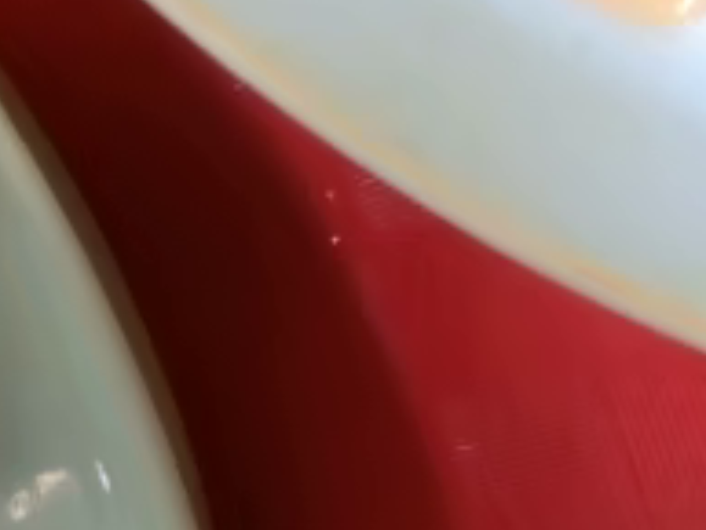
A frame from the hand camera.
> Looking at this photo, what's the depth of the spot at (12, 323), in cm?
8.6 centimeters.
> Looking at this photo, what's the depth of the spot at (426, 385), in cm?
8.5 centimeters.
> Looking at this photo, what's the depth of the spot at (272, 239), in cm?
8.5 centimeters.
> Looking at this photo, what's the depth of the spot at (67, 159), in cm?
8.5 centimeters.
> Looking at this photo, what's the depth of the spot at (583, 71), in cm?
7.2 centimeters.
> Looking at this photo, what's the depth of the spot at (5, 217), in cm?
8.4 centimeters.
> Along the viewing direction, how far away is the spot at (74, 195), in cm?
8.5 centimeters.
